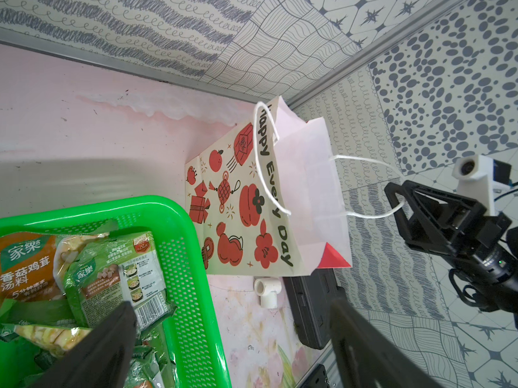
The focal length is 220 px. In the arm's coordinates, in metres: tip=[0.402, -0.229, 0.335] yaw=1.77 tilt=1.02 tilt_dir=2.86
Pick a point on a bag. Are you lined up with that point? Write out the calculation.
Bag: at (263, 167)
Spot straight below the gripper: (110, 293)
Error right in the picture ≈ 0.103 m
Error up in the picture ≈ 0.129 m
Picture right, in the arm's axes = (cos(yaw), sin(yaw)) = (cos(1.77), sin(1.77)) = (-0.198, 0.980)
Picture up, in the arm's axes = (-sin(yaw), cos(yaw)) = (-0.980, -0.198)
Move = error right × picture right + error up × picture up = 0.103 × (-0.198, 0.980) + 0.129 × (-0.980, -0.198) = (-0.147, 0.075) m
Target = tip + move = (0.402, -0.229) + (-0.147, 0.075) = (0.255, -0.154) m
Length of the move = √((-0.147)² + 0.075²) = 0.165 m
Lined up (within 0.02 m)? 0.165 ≥ 0.02, so no
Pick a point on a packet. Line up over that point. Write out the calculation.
Packet: at (114, 274)
Spot straight below the gripper: (110, 293)
Error right in the picture ≈ 0.001 m
Error up in the picture ≈ 0.023 m
Picture right, in the arm's axes = (cos(yaw), sin(yaw)) = (cos(1.77), sin(1.77)) = (-0.198, 0.980)
Picture up, in the arm's axes = (-sin(yaw), cos(yaw)) = (-0.980, -0.198)
Move = error right × picture right + error up × picture up = 0.001 × (-0.198, 0.980) + 0.023 × (-0.980, -0.198) = (-0.023, -0.004) m
Target = tip + move = (0.402, -0.229) + (-0.023, -0.004) = (0.379, -0.233) m
Length of the move = √((-0.023)² + (-0.004)²) = 0.023 m
Lined up already (within 0.02 m)? 0.023 ≥ 0.02, so no
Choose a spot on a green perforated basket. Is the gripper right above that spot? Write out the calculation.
Green perforated basket: at (2, 361)
Spot straight below the gripper: (110, 293)
Error right in the picture ≈ -0.093 m
Error up in the picture ≈ -0.066 m
Picture right, in the arm's axes = (cos(yaw), sin(yaw)) = (cos(1.77), sin(1.77)) = (-0.198, 0.980)
Picture up, in the arm's axes = (-sin(yaw), cos(yaw)) = (-0.980, -0.198)
Move = error right × picture right + error up × picture up = -0.093 × (-0.198, 0.980) + (-0.066) × (-0.980, -0.198) = (0.083, -0.078) m
Target = tip + move = (0.402, -0.229) + (0.083, -0.078) = (0.485, -0.307) m
Length of the move = √(0.083² + (-0.078)²) = 0.114 m
Lined up (within 0.02 m)? 0.114 ≥ 0.02, so no
